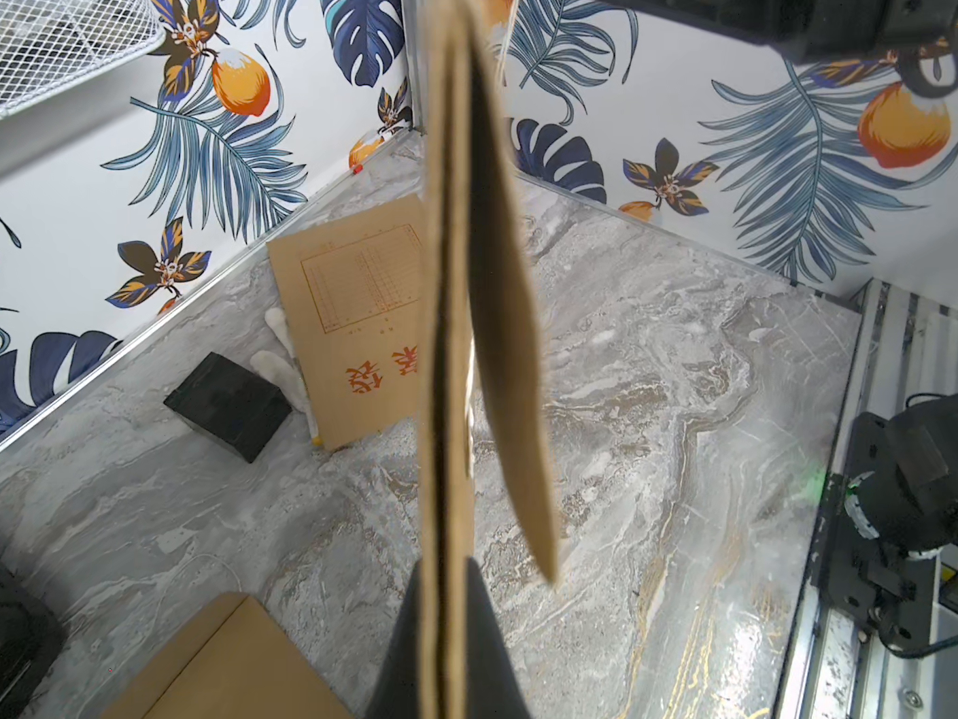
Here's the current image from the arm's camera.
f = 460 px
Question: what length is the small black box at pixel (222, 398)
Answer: That's around 10.8 centimetres.

